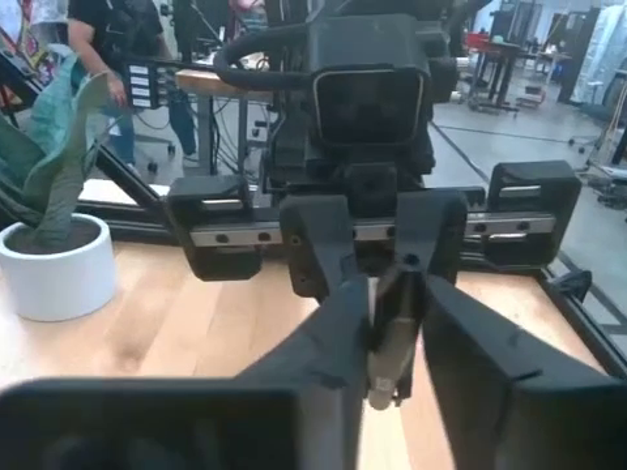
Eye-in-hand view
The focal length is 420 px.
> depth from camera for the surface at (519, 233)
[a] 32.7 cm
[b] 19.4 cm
b
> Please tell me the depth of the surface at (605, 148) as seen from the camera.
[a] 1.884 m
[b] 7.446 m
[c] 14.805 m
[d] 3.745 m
d
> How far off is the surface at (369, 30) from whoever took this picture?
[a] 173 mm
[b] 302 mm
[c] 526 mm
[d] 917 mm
a
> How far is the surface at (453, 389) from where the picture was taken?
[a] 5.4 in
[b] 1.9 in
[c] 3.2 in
c
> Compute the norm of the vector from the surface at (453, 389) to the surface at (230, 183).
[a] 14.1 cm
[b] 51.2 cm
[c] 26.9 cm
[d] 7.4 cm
a
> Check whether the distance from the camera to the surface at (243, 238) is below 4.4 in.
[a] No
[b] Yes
a
